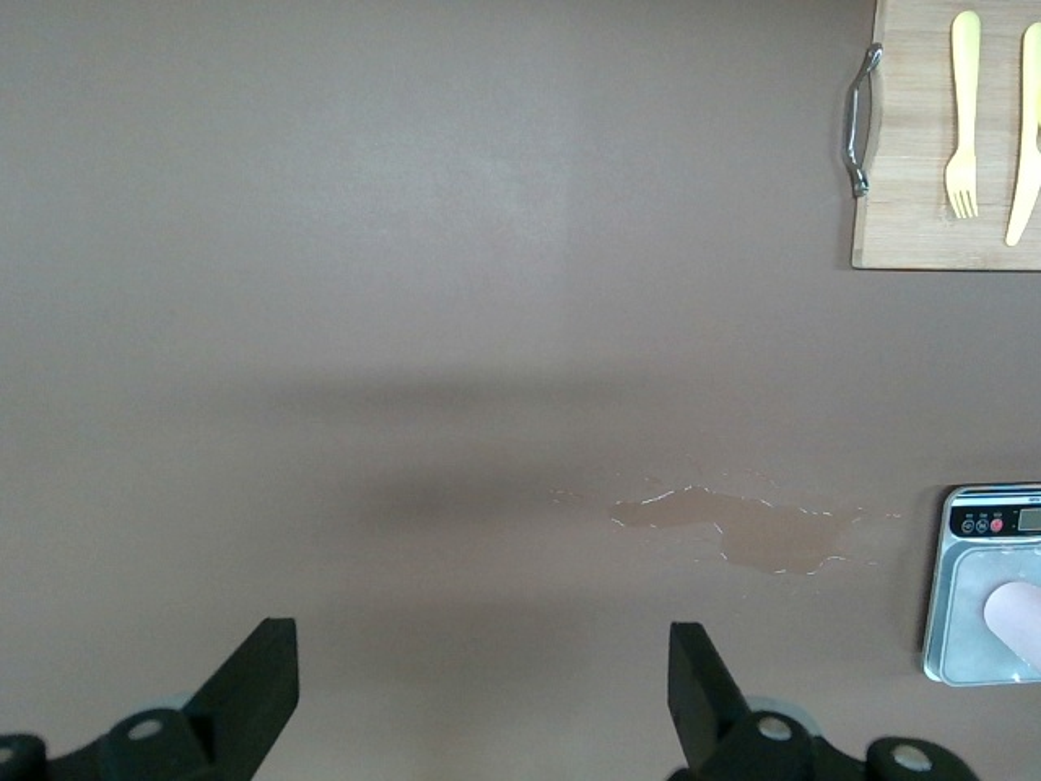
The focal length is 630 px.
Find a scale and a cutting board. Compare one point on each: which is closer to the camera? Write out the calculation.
Scale: pixel (984, 606), depth ≈ 59.2 cm
Cutting board: pixel (908, 228), depth ≈ 53.6 cm
Depths: 53.6 < 59.2
Answer: cutting board
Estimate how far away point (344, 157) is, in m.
0.492
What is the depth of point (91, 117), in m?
0.469
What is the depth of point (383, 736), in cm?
59.8
